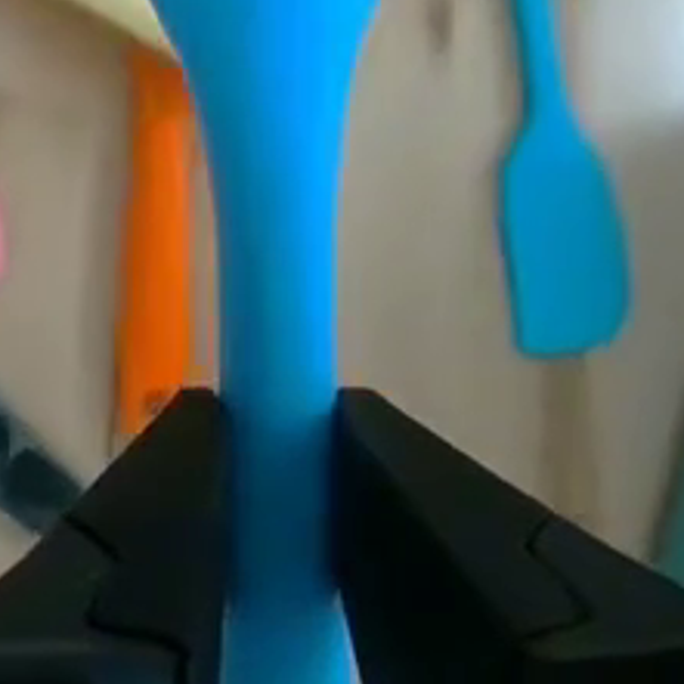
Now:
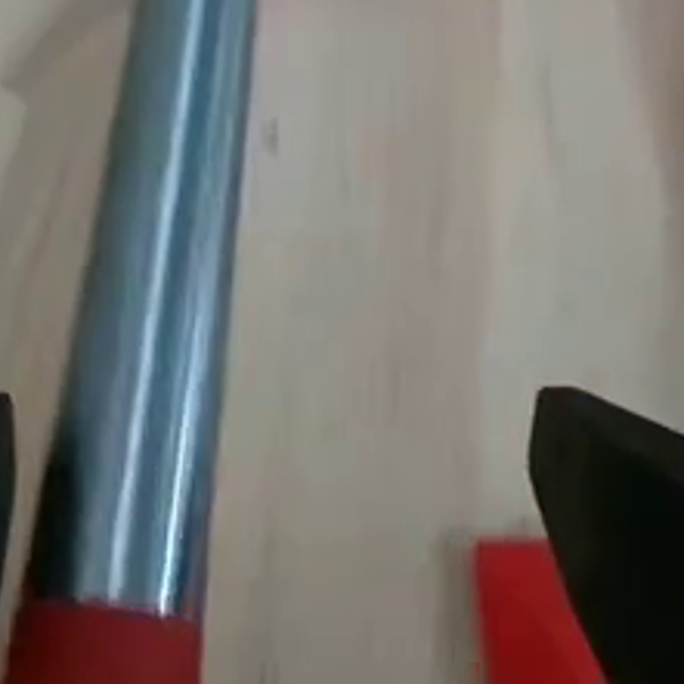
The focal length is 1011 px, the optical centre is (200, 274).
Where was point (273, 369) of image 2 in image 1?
out of view
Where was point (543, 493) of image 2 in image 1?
on the gripper
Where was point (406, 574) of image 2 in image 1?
out of view
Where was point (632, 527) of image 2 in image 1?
on the gripper
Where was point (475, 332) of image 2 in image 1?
out of view
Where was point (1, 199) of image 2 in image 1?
out of view
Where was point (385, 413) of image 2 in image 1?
out of view
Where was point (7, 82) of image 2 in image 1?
out of view
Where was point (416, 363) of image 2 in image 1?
out of view
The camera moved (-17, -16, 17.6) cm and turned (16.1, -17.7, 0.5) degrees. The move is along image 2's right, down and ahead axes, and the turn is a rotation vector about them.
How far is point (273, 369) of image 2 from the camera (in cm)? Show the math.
In image 1: out of view, so can't triangulate
Depth ≈ 14.6 cm
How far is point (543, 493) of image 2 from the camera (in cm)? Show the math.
In image 1: it moves with the camera, so can't triangulate
Depth ≈ 10.6 cm
